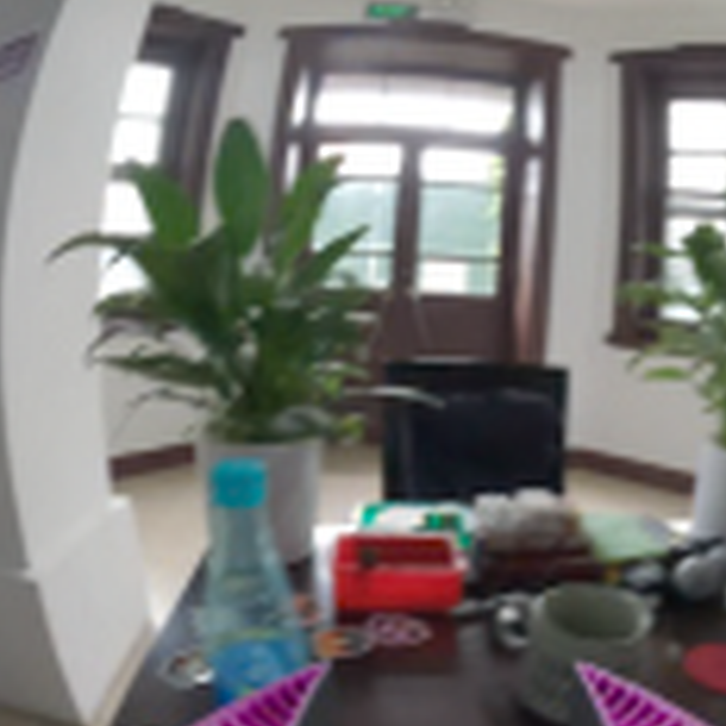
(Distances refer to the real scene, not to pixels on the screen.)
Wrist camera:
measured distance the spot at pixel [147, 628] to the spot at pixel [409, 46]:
3.73m
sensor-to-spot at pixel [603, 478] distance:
3.29m
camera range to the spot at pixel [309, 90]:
3.64m
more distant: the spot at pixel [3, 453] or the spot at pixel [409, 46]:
the spot at pixel [409, 46]
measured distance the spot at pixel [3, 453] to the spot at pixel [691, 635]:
1.36m
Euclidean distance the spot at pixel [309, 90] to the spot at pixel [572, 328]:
2.56m
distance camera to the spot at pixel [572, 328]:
3.60m
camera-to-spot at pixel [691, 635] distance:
0.44m
